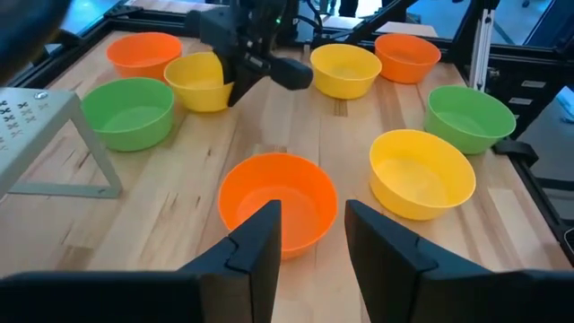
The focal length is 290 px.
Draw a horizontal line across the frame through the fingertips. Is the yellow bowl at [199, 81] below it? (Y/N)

N

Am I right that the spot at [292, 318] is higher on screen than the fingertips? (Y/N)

N

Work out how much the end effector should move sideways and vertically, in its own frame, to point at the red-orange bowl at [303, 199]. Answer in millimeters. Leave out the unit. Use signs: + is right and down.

[+6, +103]

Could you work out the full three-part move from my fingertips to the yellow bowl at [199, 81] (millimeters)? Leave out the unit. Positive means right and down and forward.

[-163, -21, +410]

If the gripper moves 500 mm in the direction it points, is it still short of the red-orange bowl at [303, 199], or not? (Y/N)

N

